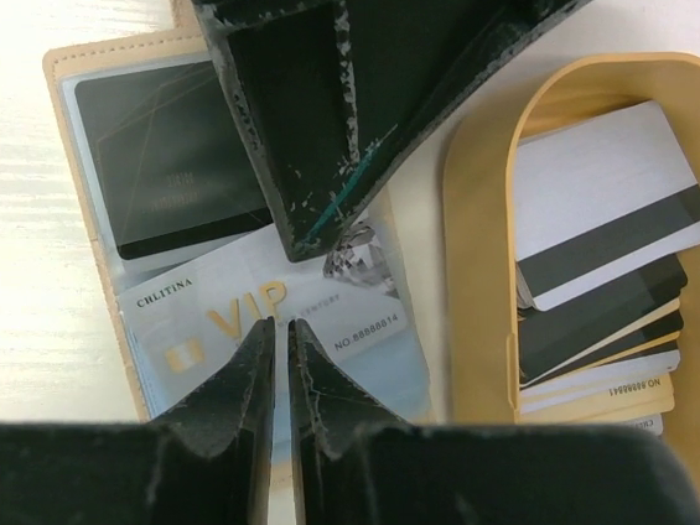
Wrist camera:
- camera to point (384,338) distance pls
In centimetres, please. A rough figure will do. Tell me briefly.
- Point (384,338) is at a depth of 20cm.
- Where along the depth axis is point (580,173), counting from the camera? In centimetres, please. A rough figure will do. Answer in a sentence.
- Seen from the camera, point (580,173) lies at a depth of 20cm.
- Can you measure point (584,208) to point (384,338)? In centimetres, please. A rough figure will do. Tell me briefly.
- Point (584,208) and point (384,338) are 8cm apart.
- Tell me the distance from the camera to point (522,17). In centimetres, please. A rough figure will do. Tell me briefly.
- Looking through the camera, point (522,17) is about 11cm away.
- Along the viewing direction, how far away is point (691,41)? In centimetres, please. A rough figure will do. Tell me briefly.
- The range from the camera to point (691,41) is 24cm.
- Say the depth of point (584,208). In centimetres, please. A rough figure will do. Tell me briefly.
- The picture puts point (584,208) at a depth of 19cm.
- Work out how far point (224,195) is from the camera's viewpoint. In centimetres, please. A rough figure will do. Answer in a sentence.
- Relative to the camera, point (224,195) sits at a depth of 17cm.
